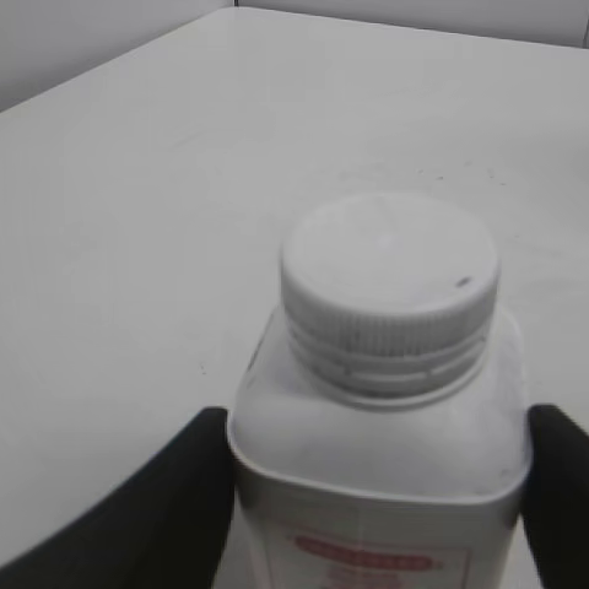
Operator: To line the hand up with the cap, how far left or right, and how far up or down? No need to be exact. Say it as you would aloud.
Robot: zero centimetres right and four centimetres up
